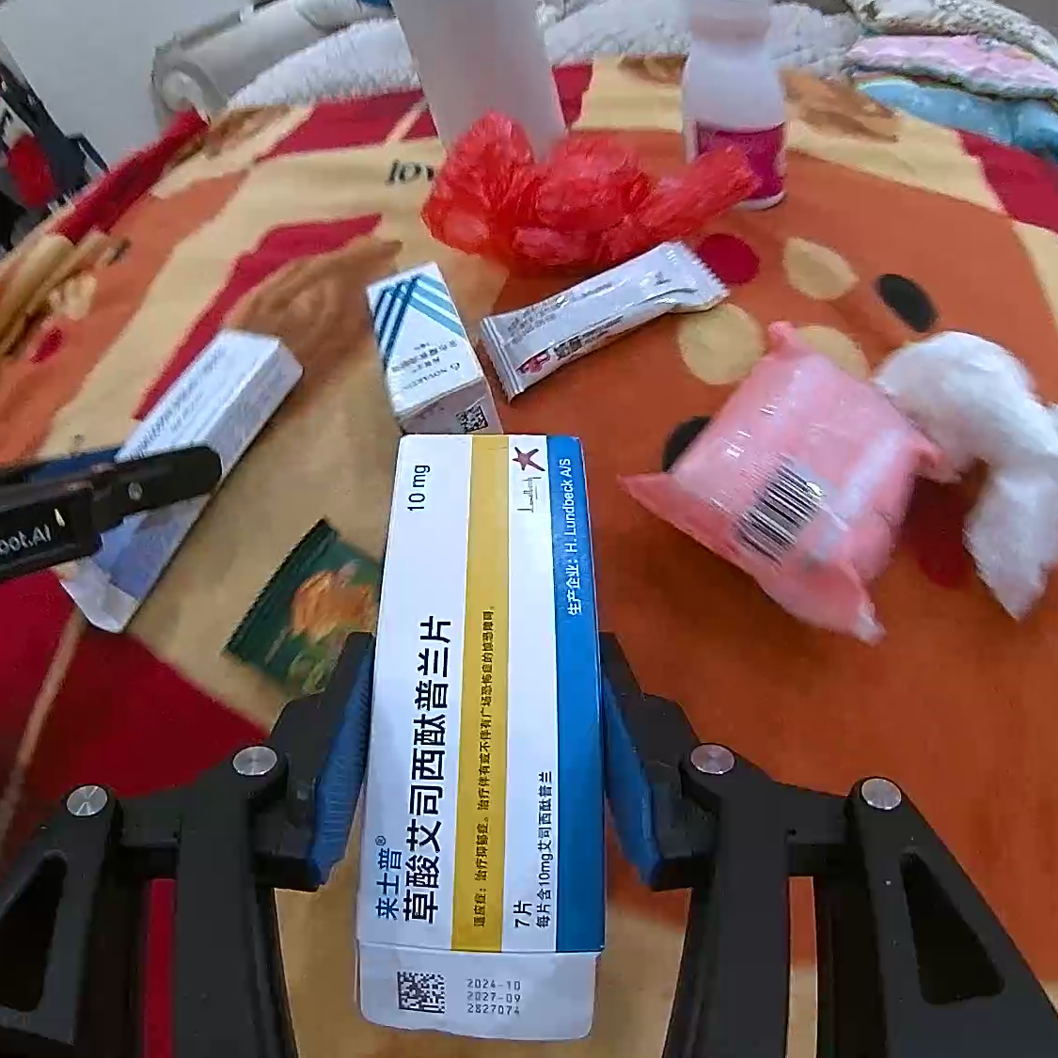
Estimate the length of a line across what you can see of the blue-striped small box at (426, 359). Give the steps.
True span: about 2.8 cm
Edge pixels: (385, 374), (471, 344)
Span in the image = sqrt((471 - 385)^2 + (374 - 344)^2) = 91 px
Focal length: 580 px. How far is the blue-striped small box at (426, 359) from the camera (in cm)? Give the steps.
Distance = focal length * true span / span in the image = 580 * 2.8 / 91 = 17.8 cm
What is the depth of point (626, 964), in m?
0.100
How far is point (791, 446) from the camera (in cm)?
12.7
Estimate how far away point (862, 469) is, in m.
0.116
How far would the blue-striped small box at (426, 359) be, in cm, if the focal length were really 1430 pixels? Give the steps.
Distance = focal length * true span / span in the image = 1430 * 2.8 / 91 = 44.0 cm
